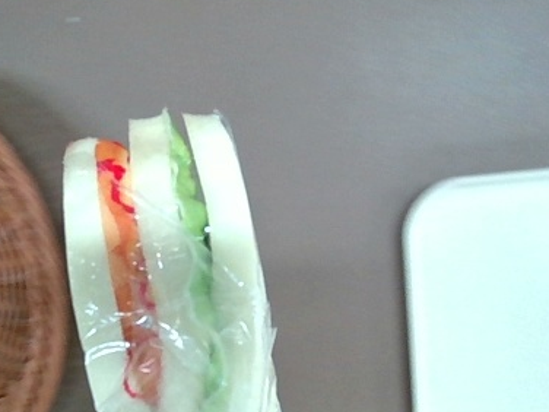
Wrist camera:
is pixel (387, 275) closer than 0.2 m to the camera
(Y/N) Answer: N
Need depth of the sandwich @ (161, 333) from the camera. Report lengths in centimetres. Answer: 13.2 cm
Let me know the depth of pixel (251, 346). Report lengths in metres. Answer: 0.132 m
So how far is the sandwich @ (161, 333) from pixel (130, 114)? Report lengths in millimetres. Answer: 247 mm
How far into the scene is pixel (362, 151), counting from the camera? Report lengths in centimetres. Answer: 34.7 cm
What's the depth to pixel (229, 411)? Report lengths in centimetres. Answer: 12.2 cm
